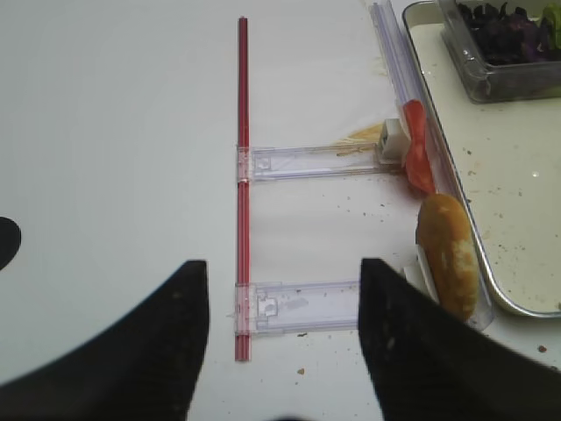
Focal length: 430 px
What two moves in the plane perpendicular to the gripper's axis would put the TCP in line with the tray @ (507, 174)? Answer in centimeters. It's 20.5 cm right and 5.9 cm down in the gripper's frame.
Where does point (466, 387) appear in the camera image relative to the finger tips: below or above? In the camera image, point (466, 387) is below the finger tips.
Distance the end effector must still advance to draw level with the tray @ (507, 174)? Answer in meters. Something like 0.263 m.
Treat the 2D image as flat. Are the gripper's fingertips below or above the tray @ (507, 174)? The gripper's fingertips appear below the tray @ (507, 174) in the 2D image.
